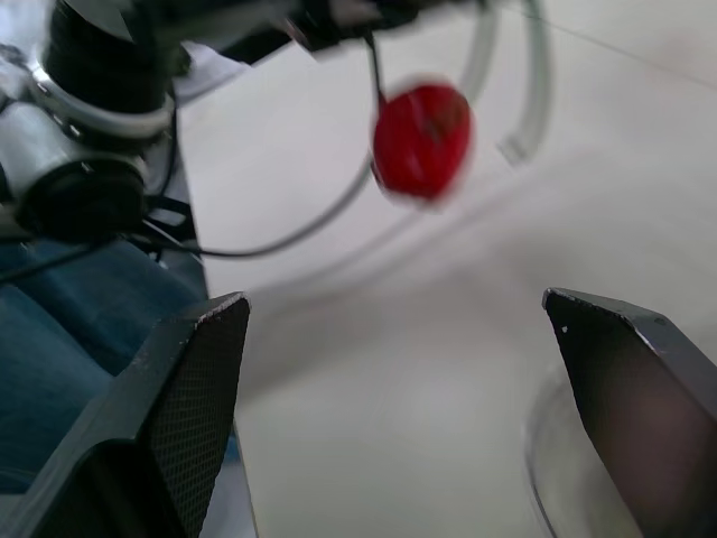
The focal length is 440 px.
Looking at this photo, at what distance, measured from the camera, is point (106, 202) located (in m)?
0.24

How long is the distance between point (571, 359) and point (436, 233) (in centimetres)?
18.5

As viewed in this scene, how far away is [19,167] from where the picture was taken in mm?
222

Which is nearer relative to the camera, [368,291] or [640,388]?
[640,388]

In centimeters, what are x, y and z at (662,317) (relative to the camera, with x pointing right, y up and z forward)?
(5.1, -0.8, 7.3)

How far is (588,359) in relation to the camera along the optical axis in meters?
0.08

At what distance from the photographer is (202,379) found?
0.07 meters

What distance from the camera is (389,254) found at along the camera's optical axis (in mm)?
275

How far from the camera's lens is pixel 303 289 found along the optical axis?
0.28m

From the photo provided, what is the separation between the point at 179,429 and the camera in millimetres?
64

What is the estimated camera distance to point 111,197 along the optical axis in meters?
0.24

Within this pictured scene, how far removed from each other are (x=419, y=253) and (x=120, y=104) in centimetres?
18.2

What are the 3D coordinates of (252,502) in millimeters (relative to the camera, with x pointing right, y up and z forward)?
(-51, -111, 208)

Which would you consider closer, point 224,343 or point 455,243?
point 224,343

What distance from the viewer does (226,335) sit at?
0.08 meters

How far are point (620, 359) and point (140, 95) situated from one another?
246mm

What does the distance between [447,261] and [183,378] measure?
0.20 meters

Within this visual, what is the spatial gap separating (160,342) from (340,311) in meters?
0.20

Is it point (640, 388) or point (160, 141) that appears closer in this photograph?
point (640, 388)

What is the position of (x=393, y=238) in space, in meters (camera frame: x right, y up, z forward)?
(0.021, 0.020, 0.281)
